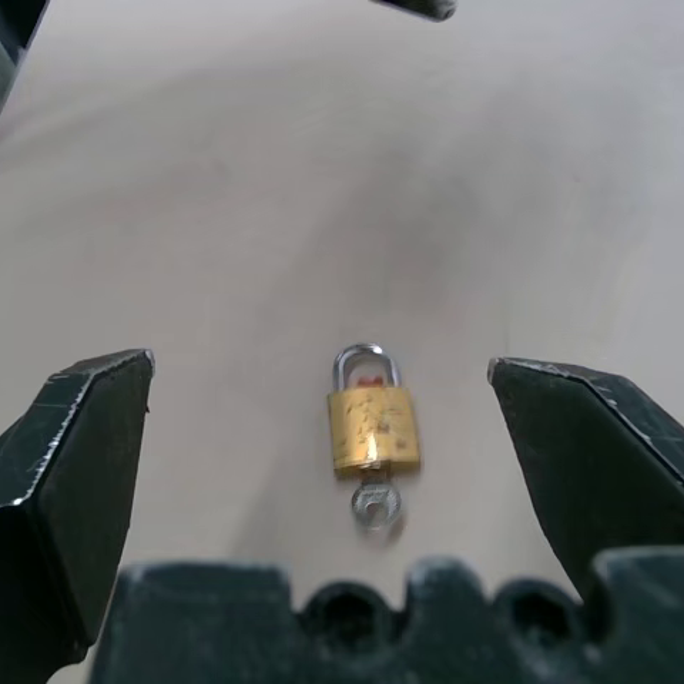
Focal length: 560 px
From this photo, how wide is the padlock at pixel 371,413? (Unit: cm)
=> 2.2 centimeters
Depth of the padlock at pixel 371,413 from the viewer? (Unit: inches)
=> 5.7 inches
